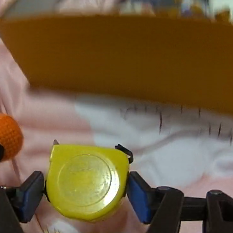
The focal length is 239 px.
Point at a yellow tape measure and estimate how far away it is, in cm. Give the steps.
Position in the image: (88, 181)
Opposite edges: (79, 220), (93, 145)
Size in pixels = sqrt((93 - 79)^2 + (220 - 145)^2) = 76 px
Real size ≈ 4.3 cm
Depth = focal length * real size / size in pixels = 239 * 4.3 / 76 = 13.5 cm
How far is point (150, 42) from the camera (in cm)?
18.8
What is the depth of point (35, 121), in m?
0.296
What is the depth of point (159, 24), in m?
0.168
